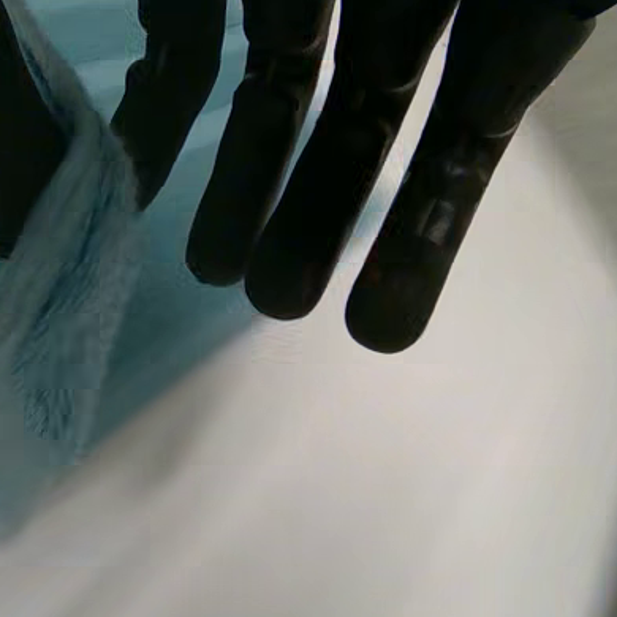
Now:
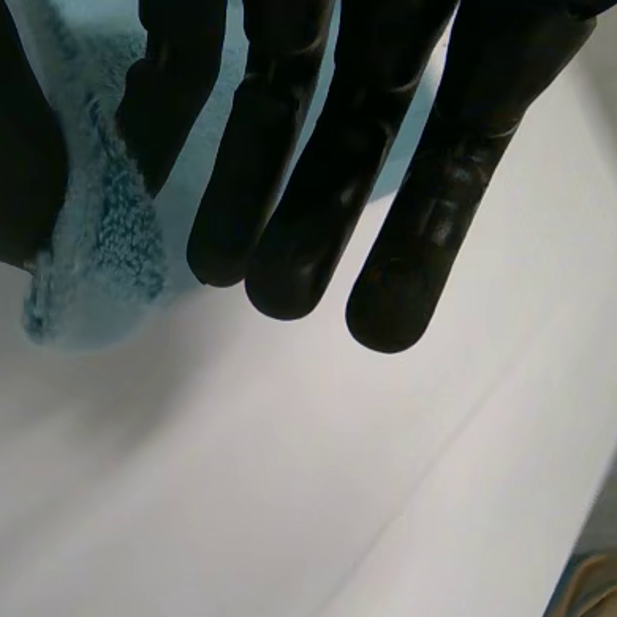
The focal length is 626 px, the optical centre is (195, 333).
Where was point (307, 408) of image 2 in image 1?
[250, 523]
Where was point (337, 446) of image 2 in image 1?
[292, 565]
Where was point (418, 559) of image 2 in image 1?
out of view
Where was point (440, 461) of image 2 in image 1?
[427, 561]
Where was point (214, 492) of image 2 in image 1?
out of view
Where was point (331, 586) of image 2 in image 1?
out of view
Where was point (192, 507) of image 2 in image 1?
out of view
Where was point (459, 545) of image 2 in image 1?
out of view
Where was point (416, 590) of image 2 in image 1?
out of view
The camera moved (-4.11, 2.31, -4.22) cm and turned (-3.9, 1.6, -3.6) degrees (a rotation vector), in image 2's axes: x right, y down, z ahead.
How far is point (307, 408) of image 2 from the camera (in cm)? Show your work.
Match in image 1: (250, 523)
Lens distortion: small
Without the rotation = (250, 523) rotated by (3.9, -1.6, 3.6) degrees = (221, 480)
Disparity in x = 221 - 307 = -86 px
Pixels from centre = 221 - 195 = 26 px
Depth = (focal length × move right - pixels from centre × move ahead) / disparity = (626 × (-4.11) - 26 × (-4.22)) / (-86) = (-2572.86 - (-109.72)) / (-86) = -2463.14 / (-86) = 28.6 cm
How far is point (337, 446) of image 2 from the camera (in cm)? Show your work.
Match in image 1: (292, 565)
Lens distortion: small
Without the rotation = (292, 565) rotated by (3.9, -1.6, 3.6) degrees = (259, 522)
Disparity in x = 259 - 337 = -78 px
Pixels from centre = 259 - 195 = 64 px
Depth = (focal length × move right - pixels from centre × move ahead) / disparity = (626 × (-4.11) - 64 × (-4.22)) / (-78) = (-2572.86 - (-270.08)) / (-78) = -2302.78 / (-78) = 29.5 cm
